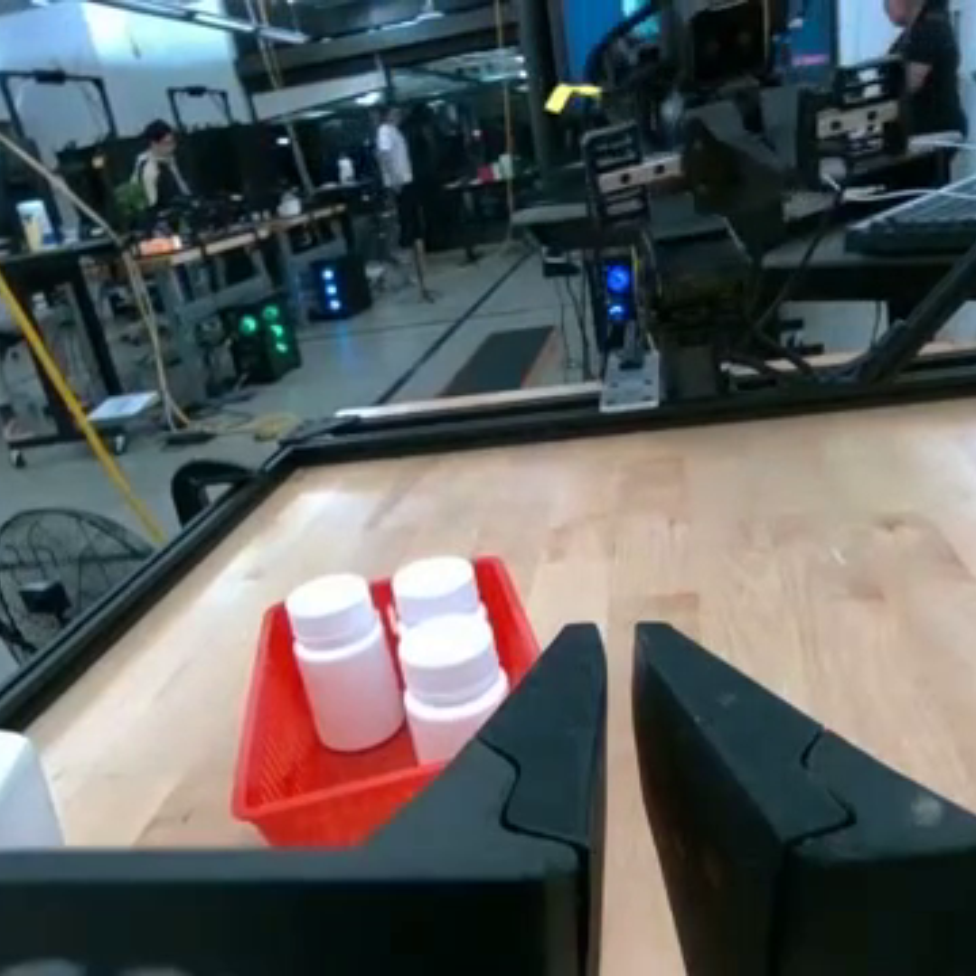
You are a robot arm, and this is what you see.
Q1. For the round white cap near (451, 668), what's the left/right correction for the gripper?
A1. 3.9 centimetres left

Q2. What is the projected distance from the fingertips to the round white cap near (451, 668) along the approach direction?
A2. About 18.2 centimetres

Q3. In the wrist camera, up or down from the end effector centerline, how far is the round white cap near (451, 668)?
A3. 11.2 centimetres down

